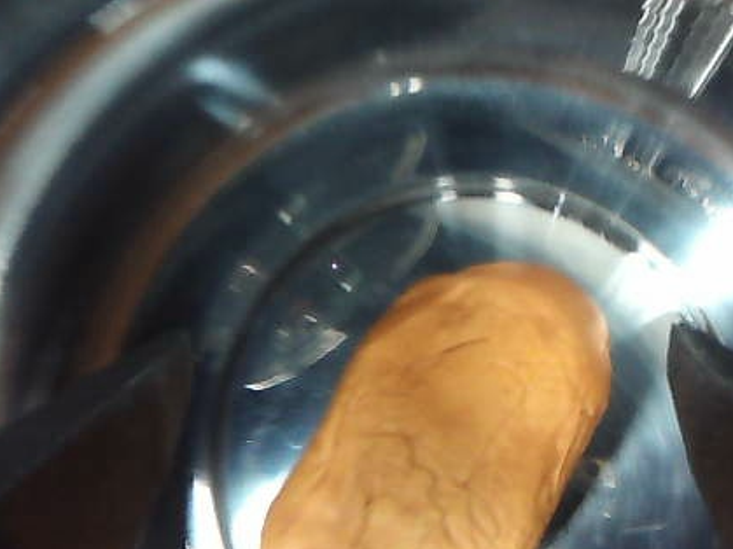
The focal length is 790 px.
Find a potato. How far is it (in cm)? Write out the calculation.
Location: (432, 472)
Edges: (337, 391), (557, 502)
Size in the image = sqrt((557 - 337)^2 + (502 - 391)^2) = 246 px
Actual size ≈ 4.4 cm
Depth = focal length * actual size / size in the image = 790 * 4.4 / 246 = 14.1 cm
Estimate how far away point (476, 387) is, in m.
0.140
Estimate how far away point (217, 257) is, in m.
0.202
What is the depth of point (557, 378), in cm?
14.3
